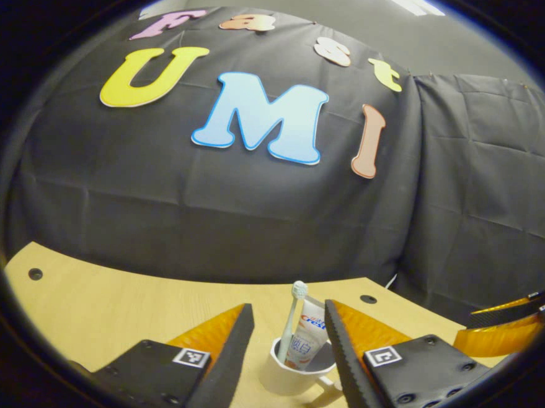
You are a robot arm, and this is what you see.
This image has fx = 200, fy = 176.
In the real scene, the point at (289, 149) and the point at (371, 270) are separated by 28 inches, point to point.
The point at (289, 149) is at a depth of 25 inches.
The camera's distance to the point at (371, 109) comes out to 28 inches.
The image puts the point at (284, 226) at a depth of 26 inches.
Ranking the point at (371, 270) and the point at (248, 95) by depth, the farther comes out as the point at (371, 270).
From where the picture was taken, the point at (203, 108) is about 20 inches away.
By my estimate, the point at (460, 236) is 23 inches from the camera.
